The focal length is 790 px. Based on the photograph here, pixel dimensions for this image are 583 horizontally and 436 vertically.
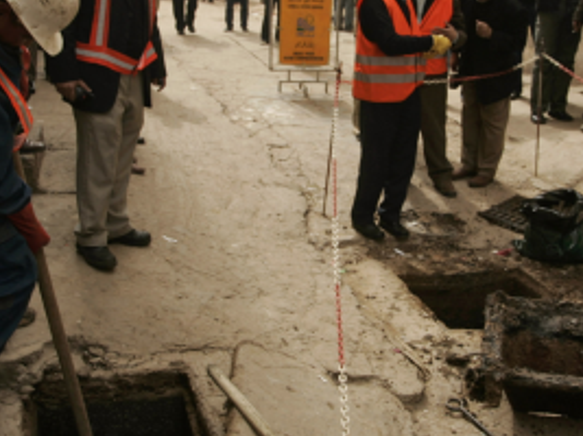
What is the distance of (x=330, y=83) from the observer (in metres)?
9.50

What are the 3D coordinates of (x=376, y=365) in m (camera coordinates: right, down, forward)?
(0.38, 0.66, 3.57)

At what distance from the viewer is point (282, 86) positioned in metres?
9.36

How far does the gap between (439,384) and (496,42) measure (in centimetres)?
322

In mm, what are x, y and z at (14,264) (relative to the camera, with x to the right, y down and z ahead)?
(-935, 156, 2759)

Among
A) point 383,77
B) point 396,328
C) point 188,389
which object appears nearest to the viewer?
point 188,389

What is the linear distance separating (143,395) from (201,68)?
7.18 metres

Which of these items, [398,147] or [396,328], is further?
[398,147]

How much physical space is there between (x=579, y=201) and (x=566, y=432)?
6.24 feet

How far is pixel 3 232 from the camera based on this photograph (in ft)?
8.94

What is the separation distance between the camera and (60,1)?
2528 mm

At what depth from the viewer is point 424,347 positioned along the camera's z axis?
3813mm

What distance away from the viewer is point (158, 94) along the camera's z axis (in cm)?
830

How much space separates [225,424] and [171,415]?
1.59 feet

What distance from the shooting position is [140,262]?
4.43m

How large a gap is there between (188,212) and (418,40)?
1866 millimetres

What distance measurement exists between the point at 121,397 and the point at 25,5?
1672mm

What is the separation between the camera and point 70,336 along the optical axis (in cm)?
355

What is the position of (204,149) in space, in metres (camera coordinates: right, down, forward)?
(-0.72, -0.58, 6.64)

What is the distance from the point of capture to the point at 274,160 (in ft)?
21.5

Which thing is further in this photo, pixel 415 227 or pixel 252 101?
pixel 252 101

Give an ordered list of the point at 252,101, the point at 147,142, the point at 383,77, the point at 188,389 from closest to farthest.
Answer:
the point at 188,389, the point at 383,77, the point at 147,142, the point at 252,101

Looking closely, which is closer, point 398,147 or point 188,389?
point 188,389
